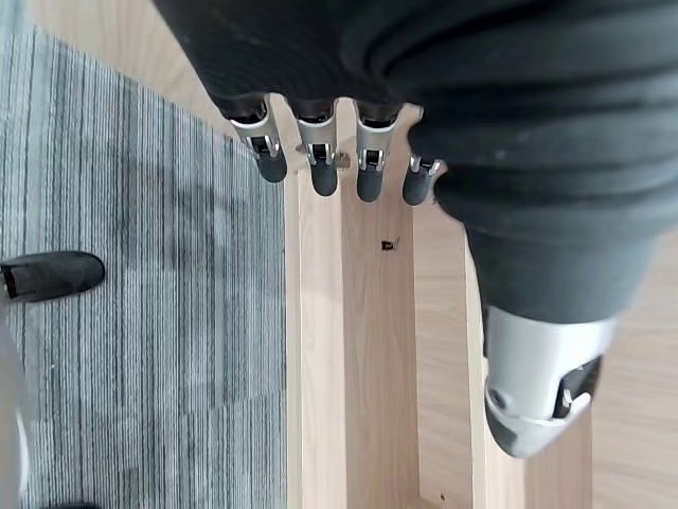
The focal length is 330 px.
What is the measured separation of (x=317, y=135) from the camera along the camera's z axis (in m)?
0.14

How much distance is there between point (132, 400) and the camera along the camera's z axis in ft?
1.76

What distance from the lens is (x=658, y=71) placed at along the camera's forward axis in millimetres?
38

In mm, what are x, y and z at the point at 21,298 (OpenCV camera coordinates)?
(-430, 32, 436)

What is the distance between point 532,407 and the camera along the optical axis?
0.07m

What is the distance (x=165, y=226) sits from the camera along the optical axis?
572mm

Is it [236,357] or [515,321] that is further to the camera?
[236,357]

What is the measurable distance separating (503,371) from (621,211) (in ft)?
0.13

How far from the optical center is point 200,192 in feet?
2.00

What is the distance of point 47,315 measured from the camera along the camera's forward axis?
475 millimetres

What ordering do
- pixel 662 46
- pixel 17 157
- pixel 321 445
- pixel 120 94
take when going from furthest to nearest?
pixel 321 445 → pixel 120 94 → pixel 17 157 → pixel 662 46

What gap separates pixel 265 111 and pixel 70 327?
54.5cm

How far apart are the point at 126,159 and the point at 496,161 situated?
64.3 centimetres

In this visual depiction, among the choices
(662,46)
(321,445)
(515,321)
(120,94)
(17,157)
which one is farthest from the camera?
(321,445)

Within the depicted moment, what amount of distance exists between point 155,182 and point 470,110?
24.92 inches

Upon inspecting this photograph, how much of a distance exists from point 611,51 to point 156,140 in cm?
66.9

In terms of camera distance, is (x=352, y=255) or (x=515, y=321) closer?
(x=515, y=321)

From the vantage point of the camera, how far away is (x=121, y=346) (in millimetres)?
529

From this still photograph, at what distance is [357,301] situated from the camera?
0.73 metres

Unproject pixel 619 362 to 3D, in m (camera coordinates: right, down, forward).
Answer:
(0.435, 0.141, 0.528)

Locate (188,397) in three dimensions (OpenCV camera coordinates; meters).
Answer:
(-0.280, 0.218, 0.586)

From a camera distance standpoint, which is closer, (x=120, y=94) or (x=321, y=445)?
(x=120, y=94)

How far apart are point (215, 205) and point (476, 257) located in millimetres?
636
